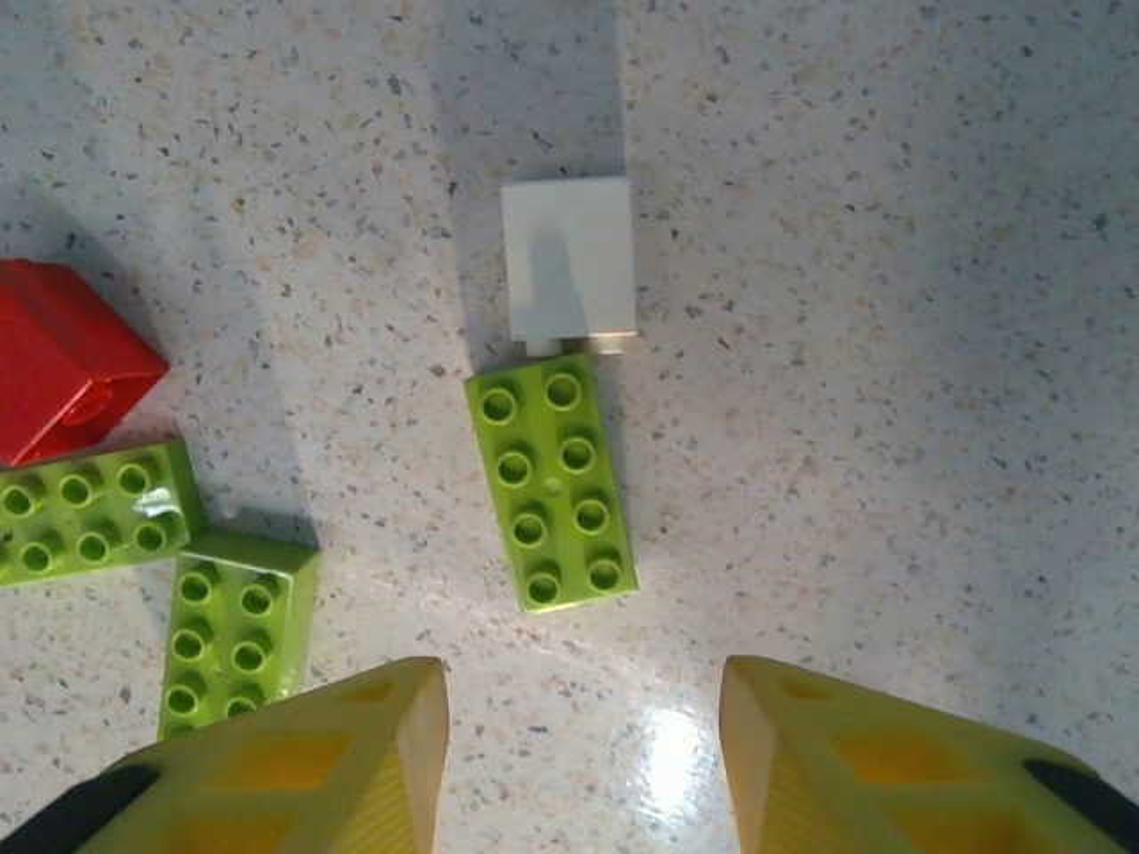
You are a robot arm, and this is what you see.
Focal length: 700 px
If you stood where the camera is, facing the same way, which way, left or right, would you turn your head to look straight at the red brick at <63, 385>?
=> Left.
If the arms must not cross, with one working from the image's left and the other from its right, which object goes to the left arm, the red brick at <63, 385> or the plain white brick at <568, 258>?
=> The red brick.
